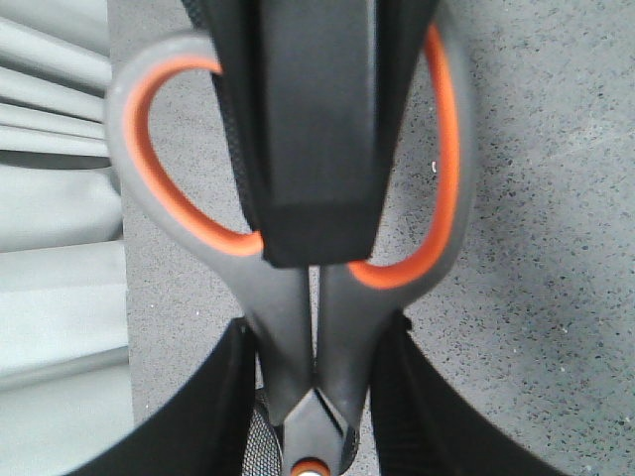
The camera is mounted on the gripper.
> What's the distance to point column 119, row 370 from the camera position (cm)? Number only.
57.0
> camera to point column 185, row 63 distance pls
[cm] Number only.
10.1
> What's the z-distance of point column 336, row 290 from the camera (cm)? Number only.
10.9
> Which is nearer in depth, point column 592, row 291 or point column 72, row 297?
point column 592, row 291
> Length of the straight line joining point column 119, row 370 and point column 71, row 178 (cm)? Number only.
24.1
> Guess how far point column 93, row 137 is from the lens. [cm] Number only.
63.2
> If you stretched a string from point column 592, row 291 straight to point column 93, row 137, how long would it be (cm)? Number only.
58.1
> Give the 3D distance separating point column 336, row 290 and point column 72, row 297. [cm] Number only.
50.8
